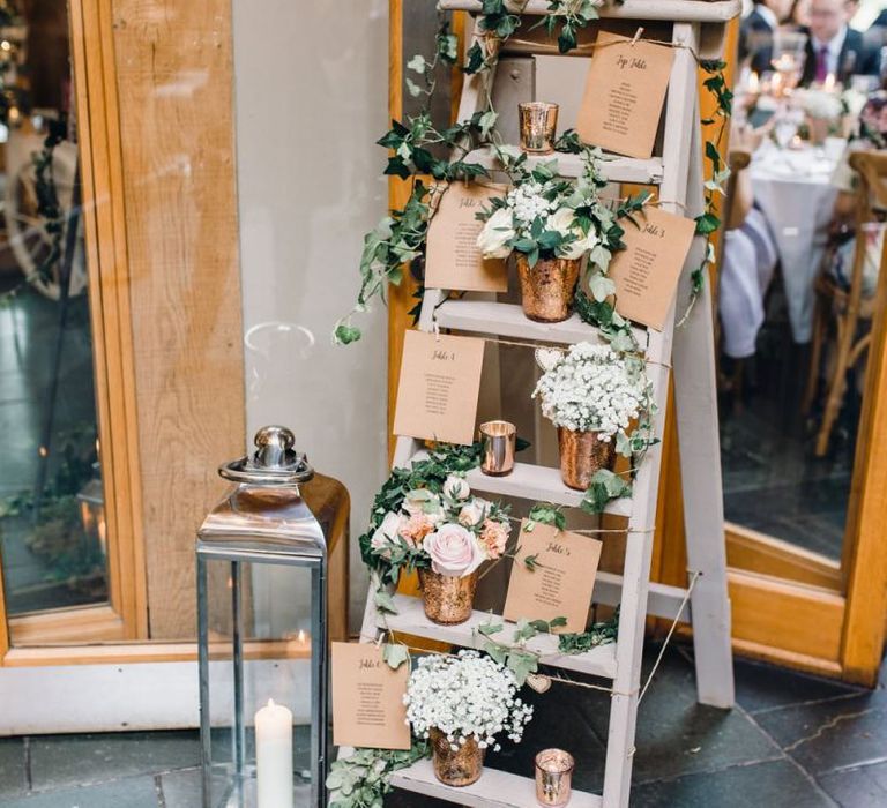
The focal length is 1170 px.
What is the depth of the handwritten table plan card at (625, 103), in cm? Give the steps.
Opposite edges: (638, 38), (610, 152)
Actual size ≈ 18.9 cm
Apparent size = √((638 − 610)² + (152 − 38)²) = 117 px
Depth = focal length × actual size / apparent size = 1170 × 18.9 / 117 = 189.0 cm
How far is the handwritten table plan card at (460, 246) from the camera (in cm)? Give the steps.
Opposite edges: (464, 182), (464, 291)
Actual size ≈ 18.3 cm
Apparent size = 291 − 182 = 109 px
Depth = focal length × actual size / apparent size = 1170 × 18.3 / 109 = 196.4 cm
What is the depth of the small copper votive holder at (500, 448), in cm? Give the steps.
Opposite edges: (497, 420), (499, 476)
Actual size ≈ 9.5 cm
Apparent size = √((499 − 497)² + (476 − 420)²) = 56 px
Depth = focal length × actual size / apparent size = 1170 × 9.5 / 56 = 198.5 cm
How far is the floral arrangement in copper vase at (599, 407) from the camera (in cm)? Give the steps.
Opposite edges: (584, 341), (584, 491)
Actual size ≈ 24.1 cm
Apparent size = 491 − 341 = 150 px
Depth = focal length × actual size / apparent size = 1170 × 24.1 / 150 = 188.0 cm
